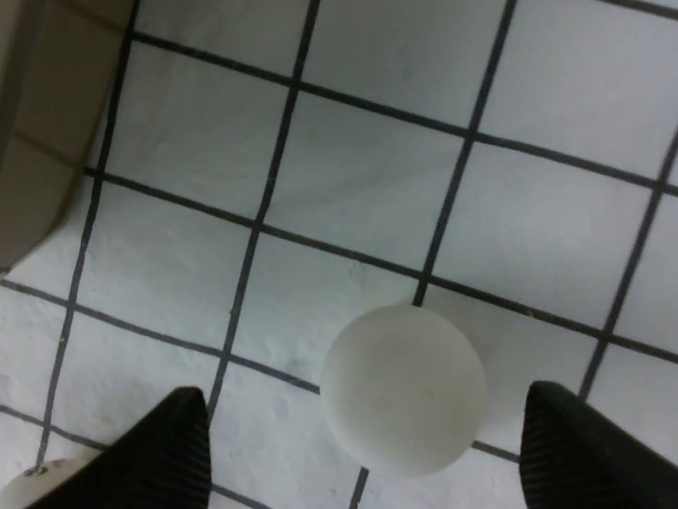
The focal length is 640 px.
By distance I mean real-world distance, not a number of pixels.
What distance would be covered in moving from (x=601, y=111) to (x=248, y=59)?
95 millimetres

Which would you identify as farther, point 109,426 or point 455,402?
point 109,426

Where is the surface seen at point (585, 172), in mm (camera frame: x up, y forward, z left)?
(21, 168, -65)

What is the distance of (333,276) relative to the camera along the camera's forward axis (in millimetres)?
183

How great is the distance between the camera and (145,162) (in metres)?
0.189

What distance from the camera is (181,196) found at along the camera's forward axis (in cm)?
18.9

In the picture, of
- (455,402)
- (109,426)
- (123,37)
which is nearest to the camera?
(455,402)

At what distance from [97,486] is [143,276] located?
0.118m

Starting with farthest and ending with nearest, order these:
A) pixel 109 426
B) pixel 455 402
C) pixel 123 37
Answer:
1. pixel 109 426
2. pixel 123 37
3. pixel 455 402

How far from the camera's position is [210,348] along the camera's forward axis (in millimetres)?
193

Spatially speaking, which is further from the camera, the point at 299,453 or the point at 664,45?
the point at 299,453

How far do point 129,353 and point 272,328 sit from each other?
0.153 feet

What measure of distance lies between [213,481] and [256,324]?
52 mm

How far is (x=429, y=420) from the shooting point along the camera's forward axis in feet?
0.522

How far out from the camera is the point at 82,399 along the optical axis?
0.664ft

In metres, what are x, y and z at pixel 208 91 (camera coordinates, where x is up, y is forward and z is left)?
(0.046, 0.184, 0.037)

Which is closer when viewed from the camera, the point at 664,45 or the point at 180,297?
the point at 664,45

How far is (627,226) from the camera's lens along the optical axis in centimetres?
16.8

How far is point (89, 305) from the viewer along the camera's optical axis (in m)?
0.198

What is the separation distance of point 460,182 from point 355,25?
51 mm

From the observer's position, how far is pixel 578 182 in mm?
169

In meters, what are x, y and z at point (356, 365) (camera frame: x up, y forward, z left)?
(-0.029, 0.167, -0.005)

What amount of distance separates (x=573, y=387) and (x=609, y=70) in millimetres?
84
